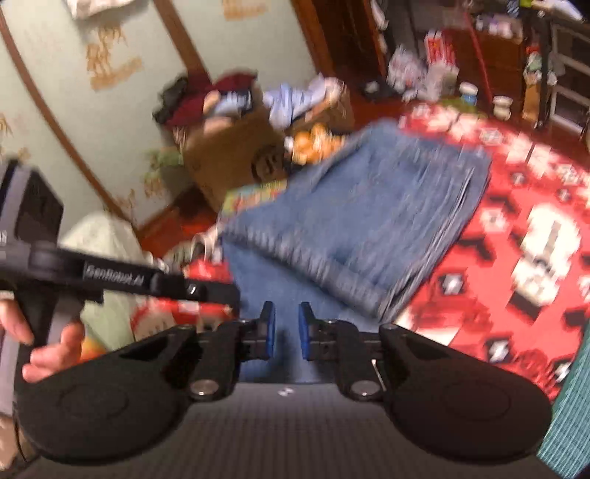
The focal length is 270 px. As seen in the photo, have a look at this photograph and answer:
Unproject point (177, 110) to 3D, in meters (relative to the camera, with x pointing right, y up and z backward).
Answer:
(-0.442, 0.536, -0.968)

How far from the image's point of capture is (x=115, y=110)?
101.8 cm

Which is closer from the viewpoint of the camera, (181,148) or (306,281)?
(306,281)

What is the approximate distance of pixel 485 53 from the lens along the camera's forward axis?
988mm

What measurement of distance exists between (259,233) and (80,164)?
1.315 meters

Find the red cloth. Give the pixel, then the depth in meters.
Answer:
(516,258), 0.191 meters

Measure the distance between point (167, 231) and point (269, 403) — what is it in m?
1.457

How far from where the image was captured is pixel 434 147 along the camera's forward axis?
0.249m

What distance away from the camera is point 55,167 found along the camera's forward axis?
0.958 m

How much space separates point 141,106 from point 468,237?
4.562 ft

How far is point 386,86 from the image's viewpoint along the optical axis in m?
1.657

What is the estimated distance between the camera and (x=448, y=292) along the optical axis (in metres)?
0.201

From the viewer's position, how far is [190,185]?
1.448m

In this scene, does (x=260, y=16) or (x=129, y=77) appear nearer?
(x=129, y=77)

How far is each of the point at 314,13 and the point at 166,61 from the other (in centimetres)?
91.6

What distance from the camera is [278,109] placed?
46.04 inches

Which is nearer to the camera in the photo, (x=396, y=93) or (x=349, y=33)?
(x=396, y=93)

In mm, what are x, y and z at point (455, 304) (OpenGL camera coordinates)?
(142, -53, -193)
